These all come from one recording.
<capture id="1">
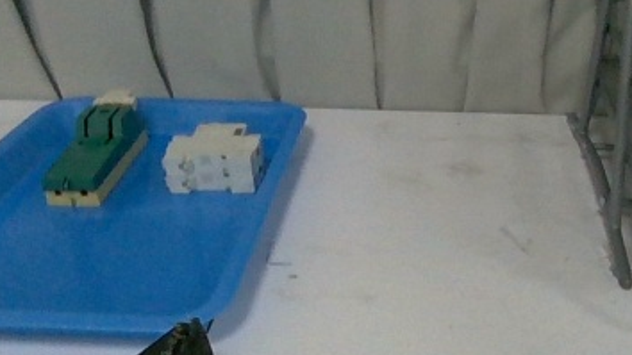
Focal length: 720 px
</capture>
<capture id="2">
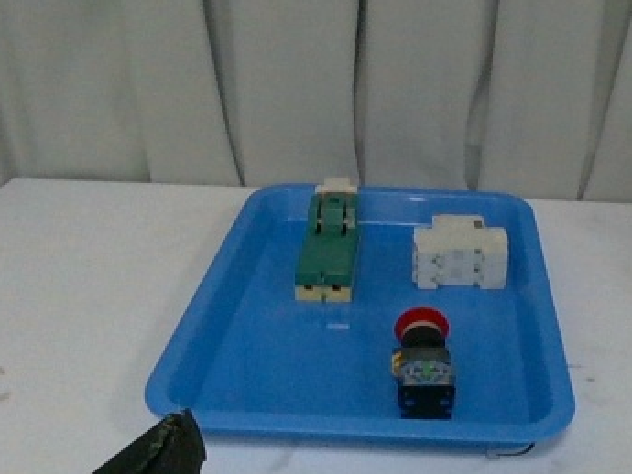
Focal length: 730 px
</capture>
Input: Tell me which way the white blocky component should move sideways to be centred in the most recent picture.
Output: left
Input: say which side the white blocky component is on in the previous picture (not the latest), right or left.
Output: left
